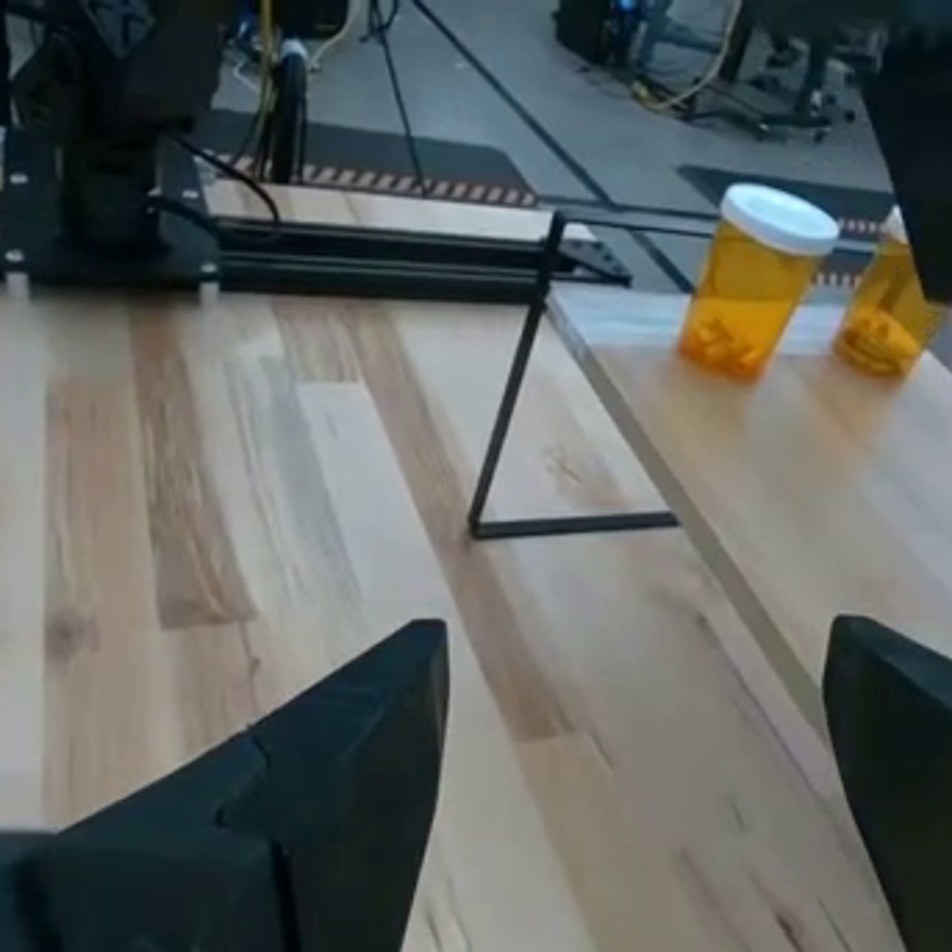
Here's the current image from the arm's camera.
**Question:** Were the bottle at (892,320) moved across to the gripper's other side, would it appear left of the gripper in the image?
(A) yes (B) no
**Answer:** (A) yes

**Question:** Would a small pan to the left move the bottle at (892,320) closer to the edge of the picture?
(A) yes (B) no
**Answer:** (A) yes

